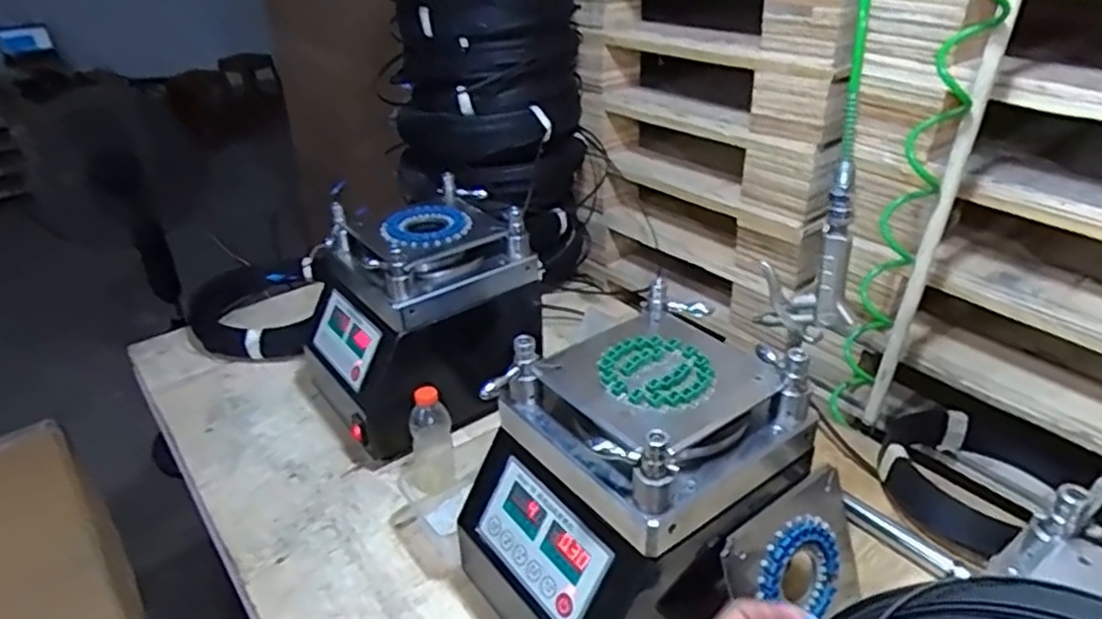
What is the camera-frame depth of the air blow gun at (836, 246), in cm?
66.8
